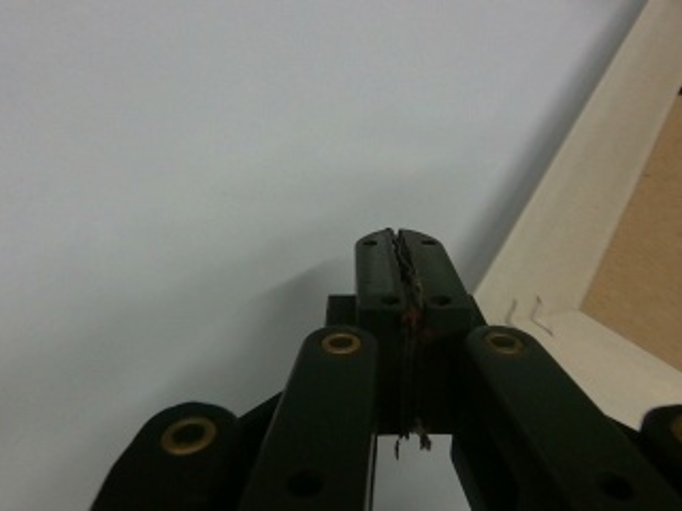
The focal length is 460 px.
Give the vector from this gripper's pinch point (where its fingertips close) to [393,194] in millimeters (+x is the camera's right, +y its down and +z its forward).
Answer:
(4, -27, 34)

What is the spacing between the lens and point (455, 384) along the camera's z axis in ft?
0.263

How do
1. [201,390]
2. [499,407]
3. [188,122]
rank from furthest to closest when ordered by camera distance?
1. [188,122]
2. [201,390]
3. [499,407]

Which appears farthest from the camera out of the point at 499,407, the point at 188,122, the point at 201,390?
the point at 188,122

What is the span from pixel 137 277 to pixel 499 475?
0.106 meters

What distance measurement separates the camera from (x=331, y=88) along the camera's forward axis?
0.546ft

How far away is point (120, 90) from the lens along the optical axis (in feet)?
0.528

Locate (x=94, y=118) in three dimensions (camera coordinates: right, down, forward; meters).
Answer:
(-0.082, -0.046, 0.155)

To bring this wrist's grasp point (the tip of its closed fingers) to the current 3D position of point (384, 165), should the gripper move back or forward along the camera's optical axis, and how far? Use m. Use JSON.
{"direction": "forward", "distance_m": 0.040}

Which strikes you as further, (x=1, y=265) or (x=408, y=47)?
(x=408, y=47)

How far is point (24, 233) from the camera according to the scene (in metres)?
0.134

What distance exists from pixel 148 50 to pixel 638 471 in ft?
0.617

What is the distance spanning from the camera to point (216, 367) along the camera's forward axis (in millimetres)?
120

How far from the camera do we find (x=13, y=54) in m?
0.166

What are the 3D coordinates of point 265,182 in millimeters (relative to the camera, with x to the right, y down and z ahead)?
(-24, -23, 146)

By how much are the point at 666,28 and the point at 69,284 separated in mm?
252

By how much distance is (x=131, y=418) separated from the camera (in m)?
0.114

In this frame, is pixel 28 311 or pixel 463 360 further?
pixel 28 311

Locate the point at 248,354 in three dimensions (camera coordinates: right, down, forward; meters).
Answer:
(-0.024, 0.026, 0.122)

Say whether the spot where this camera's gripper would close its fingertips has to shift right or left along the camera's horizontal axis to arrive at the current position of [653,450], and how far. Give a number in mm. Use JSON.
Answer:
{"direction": "right", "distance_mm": 26}

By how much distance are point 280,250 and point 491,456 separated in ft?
0.280

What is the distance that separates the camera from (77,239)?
0.441ft

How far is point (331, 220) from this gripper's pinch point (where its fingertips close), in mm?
37

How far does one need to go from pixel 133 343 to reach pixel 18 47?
0.410 ft

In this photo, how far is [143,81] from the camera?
164mm

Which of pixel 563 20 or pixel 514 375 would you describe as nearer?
pixel 514 375
